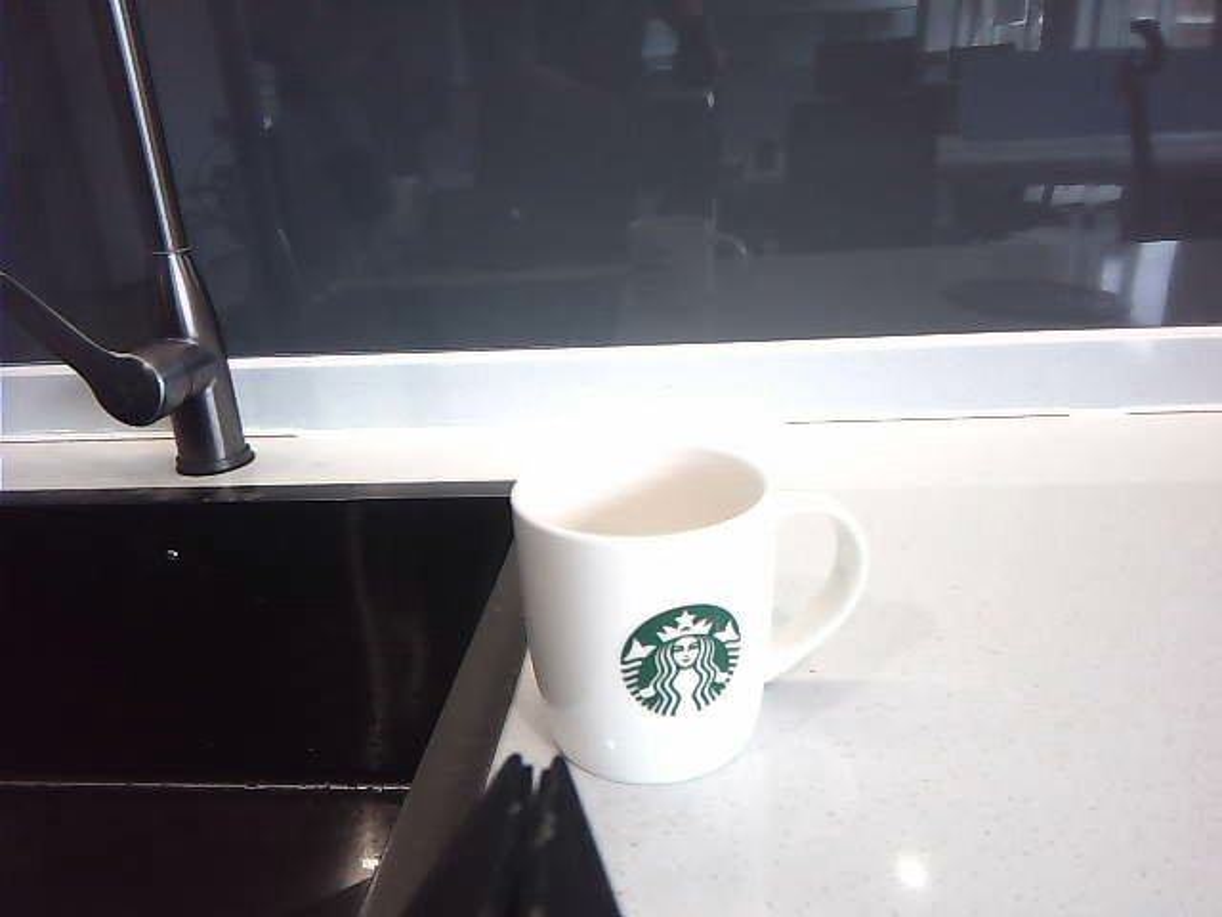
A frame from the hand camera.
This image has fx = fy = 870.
the white mug span across - 4.7 inches
the faucet located at (176, 377)/the white mug farther from lens - The faucet
